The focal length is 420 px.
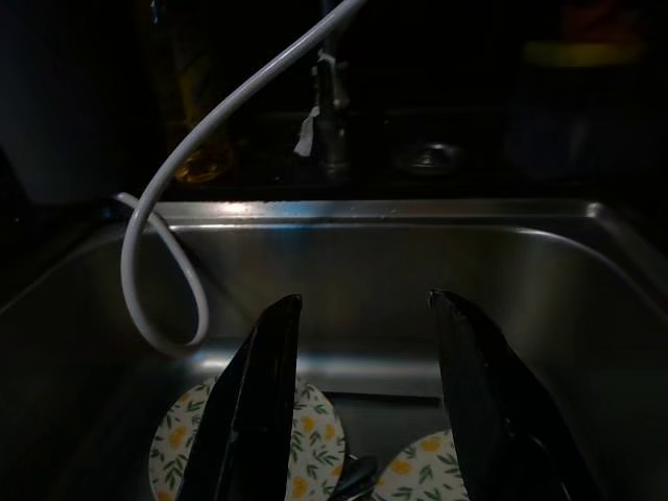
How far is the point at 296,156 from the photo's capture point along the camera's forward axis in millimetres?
479

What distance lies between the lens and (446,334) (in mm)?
100

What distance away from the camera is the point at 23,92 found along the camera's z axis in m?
0.37

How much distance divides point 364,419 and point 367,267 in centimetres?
15.8

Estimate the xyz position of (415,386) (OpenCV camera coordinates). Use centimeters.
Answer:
(8.5, 16.1, 45.0)

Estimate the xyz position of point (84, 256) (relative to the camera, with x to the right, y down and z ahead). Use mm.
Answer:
(-242, 18, 398)

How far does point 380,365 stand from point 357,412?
0.06 meters

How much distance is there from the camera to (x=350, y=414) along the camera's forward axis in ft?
1.43

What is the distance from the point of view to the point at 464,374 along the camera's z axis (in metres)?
0.08

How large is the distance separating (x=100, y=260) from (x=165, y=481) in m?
0.21

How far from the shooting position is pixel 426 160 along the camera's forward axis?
436 mm

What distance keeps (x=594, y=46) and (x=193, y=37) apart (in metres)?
0.35

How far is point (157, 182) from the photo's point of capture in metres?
0.31

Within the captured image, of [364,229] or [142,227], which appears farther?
[364,229]

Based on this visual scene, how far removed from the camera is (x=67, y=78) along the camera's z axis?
373 millimetres

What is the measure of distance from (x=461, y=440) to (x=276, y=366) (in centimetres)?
4.0

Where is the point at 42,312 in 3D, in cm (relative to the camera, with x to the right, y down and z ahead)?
(-25.3, 6.5, 35.6)

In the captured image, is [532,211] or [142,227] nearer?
[142,227]

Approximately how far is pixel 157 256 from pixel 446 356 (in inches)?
15.39

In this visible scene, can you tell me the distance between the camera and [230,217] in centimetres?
43.1

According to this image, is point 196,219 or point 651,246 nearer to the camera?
point 651,246
